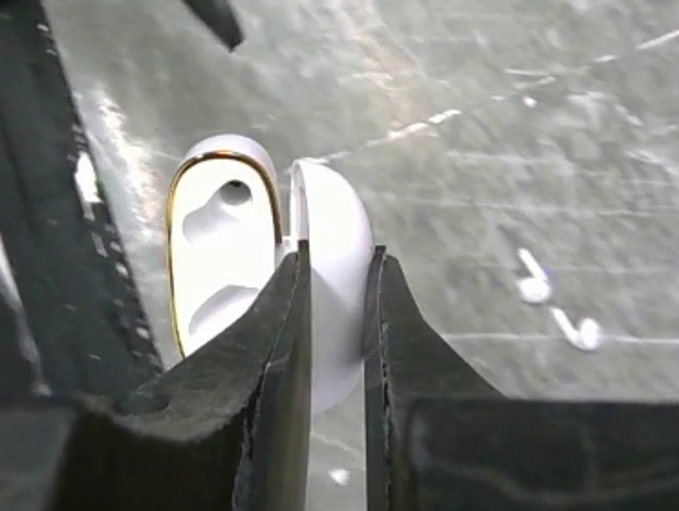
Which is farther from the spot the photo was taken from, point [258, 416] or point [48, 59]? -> That's point [48, 59].
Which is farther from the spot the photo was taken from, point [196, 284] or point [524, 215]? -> That's point [524, 215].
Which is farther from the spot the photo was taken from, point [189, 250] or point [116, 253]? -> That's point [116, 253].
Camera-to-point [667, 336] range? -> I'd estimate 17 inches.
